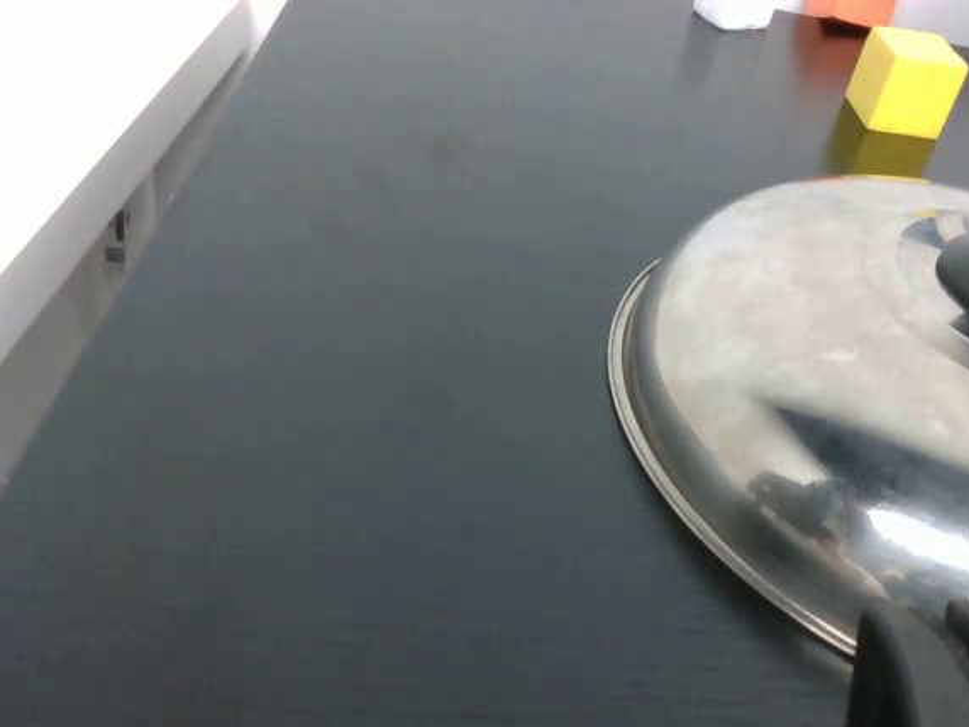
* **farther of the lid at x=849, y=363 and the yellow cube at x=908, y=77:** the yellow cube
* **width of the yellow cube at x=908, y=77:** 4.9 centimetres
